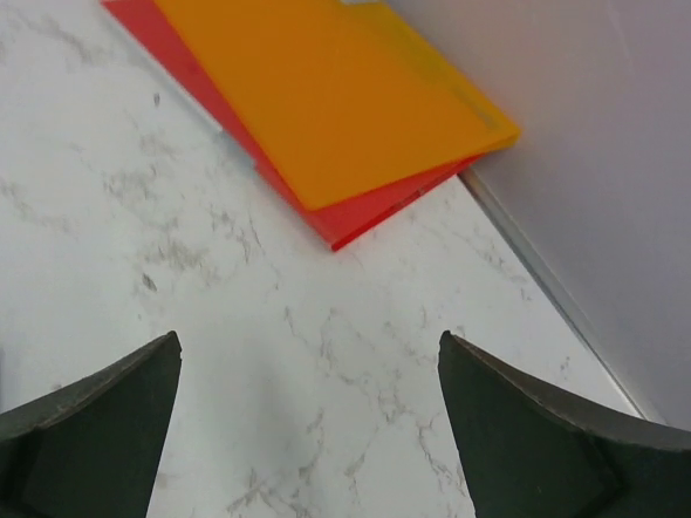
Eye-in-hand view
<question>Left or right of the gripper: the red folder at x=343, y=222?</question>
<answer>From what I can see, right.</answer>
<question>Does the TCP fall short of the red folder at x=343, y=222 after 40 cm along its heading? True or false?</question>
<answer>false</answer>
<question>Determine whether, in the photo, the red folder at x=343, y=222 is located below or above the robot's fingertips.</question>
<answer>In the photo, the red folder at x=343, y=222 is above the robot's fingertips.</answer>
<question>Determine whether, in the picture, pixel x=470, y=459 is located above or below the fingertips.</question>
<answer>Pixel x=470, y=459 appears below the fingertips in the picture.</answer>
